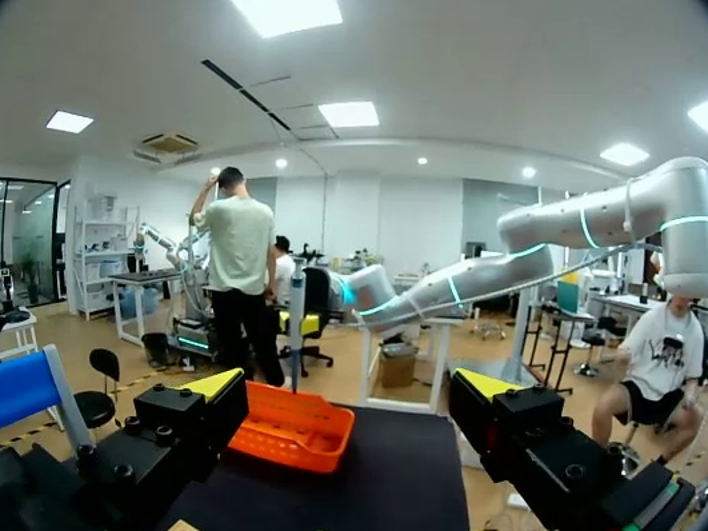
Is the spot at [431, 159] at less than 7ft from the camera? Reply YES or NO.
NO
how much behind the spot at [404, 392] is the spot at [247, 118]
2.5ft, approximately.
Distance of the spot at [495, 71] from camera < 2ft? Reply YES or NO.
NO
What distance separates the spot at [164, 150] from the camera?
Looks like 11.1ft.
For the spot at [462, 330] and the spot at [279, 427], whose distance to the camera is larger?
The spot at [462, 330] lies farther out.
